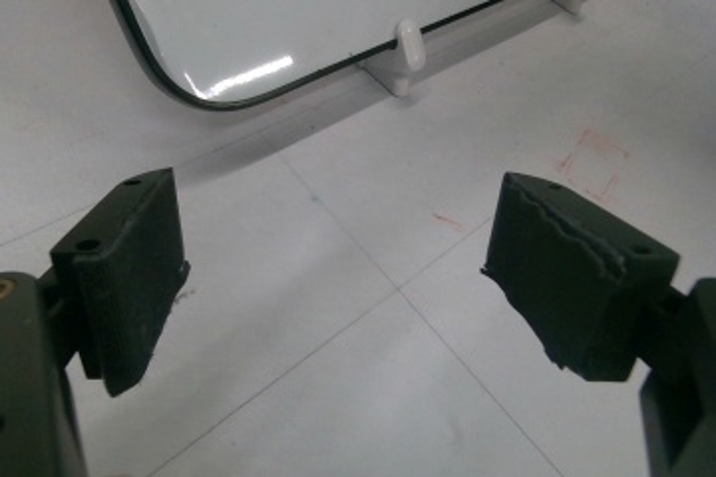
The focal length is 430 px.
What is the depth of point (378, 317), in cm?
15.7
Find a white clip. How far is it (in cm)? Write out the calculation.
Pixel: (392, 64)
Endpoints: (382, 82), (422, 37)
Span in pixels = √((422 - 382)² + (82 - 37)²) = 60 px
Real span ≈ 2.8 cm
Depth = focal length · real span / span in pixels = 430 · 2.8 / 60 = 20.1 cm
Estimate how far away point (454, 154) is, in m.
0.20
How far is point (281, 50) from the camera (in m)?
0.17
